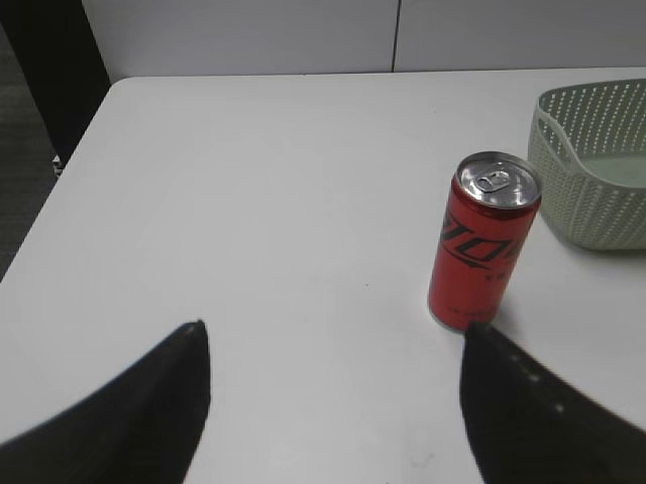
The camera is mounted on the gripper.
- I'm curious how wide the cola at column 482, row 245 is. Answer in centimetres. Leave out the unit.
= 5.5
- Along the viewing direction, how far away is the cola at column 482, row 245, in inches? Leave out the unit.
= 13.0
